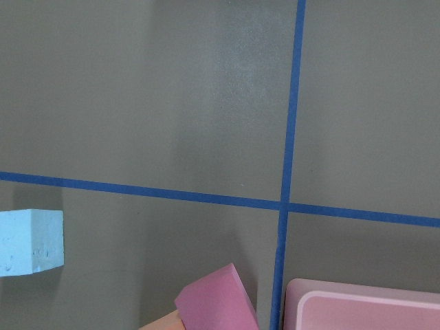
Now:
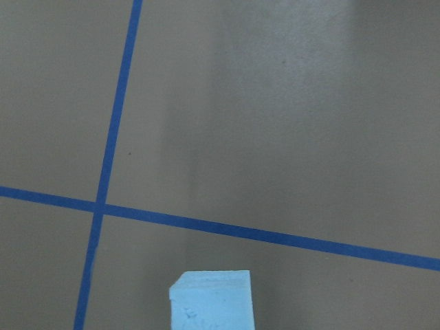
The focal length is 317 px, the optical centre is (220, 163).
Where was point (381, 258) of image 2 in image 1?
[161, 194]
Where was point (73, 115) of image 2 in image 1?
out of view
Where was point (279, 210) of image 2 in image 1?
[87, 163]
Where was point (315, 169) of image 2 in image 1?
[114, 131]
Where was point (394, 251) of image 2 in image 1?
[170, 188]
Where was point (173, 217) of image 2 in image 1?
[6, 173]
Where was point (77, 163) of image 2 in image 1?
out of view
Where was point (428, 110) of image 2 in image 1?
[196, 85]
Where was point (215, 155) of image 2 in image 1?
[40, 124]
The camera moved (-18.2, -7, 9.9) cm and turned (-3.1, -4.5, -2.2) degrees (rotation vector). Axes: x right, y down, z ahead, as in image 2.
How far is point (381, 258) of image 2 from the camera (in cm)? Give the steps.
Match in image 1: (161, 194)
Lens distortion: small
Corrected for the turn = (161, 194) rotated by (3.1, 4.5, 2.2) degrees = (186, 175)
Parallax in x = 186 - 381 = -195 px
Pixels from centre = 186 - 220 = -34 px
Depth = (focal length * move right - pixels from centre * move ahead) / parallax = (317 * (-18.2) - (-34) * 9.9) / (-195) = (-5769.4 - (-336.6)) / (-195) = -5432.8 / (-195) = 27.9 cm
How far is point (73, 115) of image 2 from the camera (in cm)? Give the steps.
Match in image 1: out of view, so can't triangulate
Estimated depth ≈ 32.1 cm
